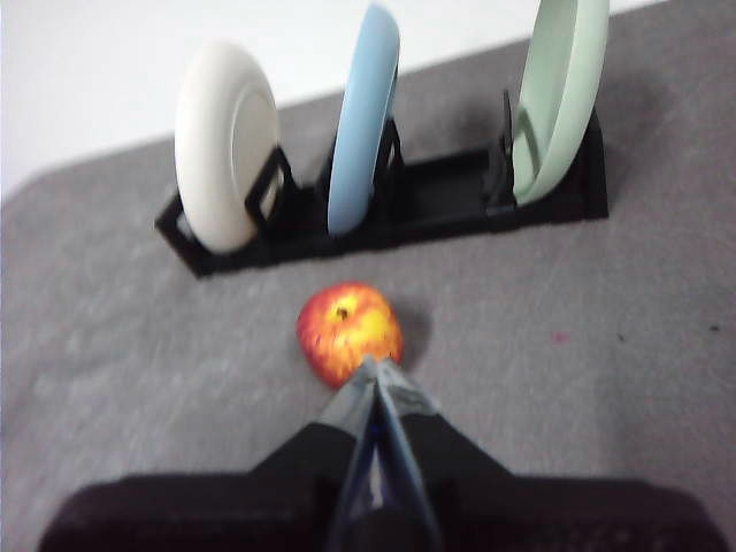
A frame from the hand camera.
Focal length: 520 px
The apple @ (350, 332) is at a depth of 33.1 cm.
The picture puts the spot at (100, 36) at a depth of 77.6 cm.
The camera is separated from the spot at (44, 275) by 67.0 cm.
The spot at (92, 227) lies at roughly 72.3 cm from the camera.
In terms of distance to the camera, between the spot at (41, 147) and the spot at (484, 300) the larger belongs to the spot at (41, 147).
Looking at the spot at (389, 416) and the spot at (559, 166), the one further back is the spot at (559, 166).
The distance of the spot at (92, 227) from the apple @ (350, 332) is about 55.5 cm.
